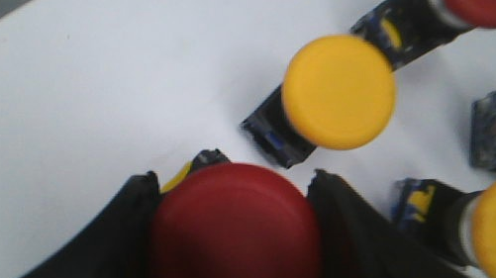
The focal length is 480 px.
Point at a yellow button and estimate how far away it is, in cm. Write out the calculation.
Position in the image: (340, 84)
Edge pixels: (282, 92), (394, 92)
Apparent span = 394 - 282 = 112 px
Real span ≈ 3.7 cm
Distance = focal length * real span / apparent span = 480 * 3.7 / 112 = 15.9 cm
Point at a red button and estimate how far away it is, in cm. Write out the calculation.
Position in the image: (236, 247)
Edge pixels: (149, 258), (320, 258)
Apparent span = 320 - 149 = 171 px
Real span ≈ 3.7 cm
Distance = focal length * real span / apparent span = 480 * 3.7 / 171 = 10.4 cm
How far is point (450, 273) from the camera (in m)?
0.08
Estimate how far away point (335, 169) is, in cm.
23.2
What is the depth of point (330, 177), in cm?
11.5
